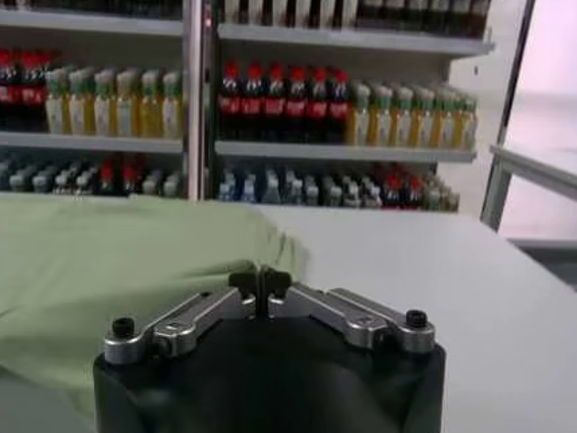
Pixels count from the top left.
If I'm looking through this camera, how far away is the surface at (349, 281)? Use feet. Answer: 1.5 feet
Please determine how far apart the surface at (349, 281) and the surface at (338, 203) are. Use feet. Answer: 3.5 feet
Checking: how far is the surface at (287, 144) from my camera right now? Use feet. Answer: 4.7 feet
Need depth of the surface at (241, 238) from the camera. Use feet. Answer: 1.8 feet
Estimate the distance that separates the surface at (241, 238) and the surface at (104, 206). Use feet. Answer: 0.7 feet
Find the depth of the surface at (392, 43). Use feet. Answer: 4.6 feet
